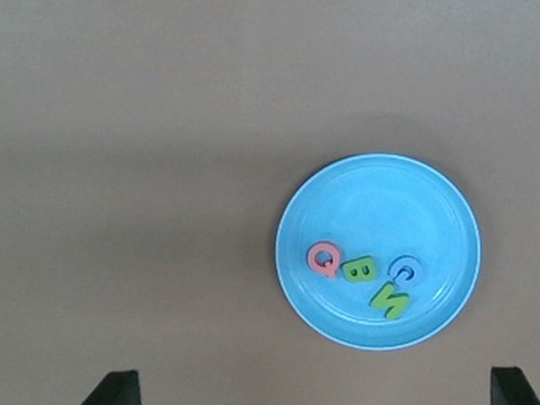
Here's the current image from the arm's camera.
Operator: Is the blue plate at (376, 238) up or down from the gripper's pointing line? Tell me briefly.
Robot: It's down in the gripper's frame.
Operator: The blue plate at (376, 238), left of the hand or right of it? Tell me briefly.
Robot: right
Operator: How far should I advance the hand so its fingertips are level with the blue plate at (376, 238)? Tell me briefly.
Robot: 0.423 m in the pointing direction.
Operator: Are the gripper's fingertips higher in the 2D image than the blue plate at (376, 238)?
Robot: No.
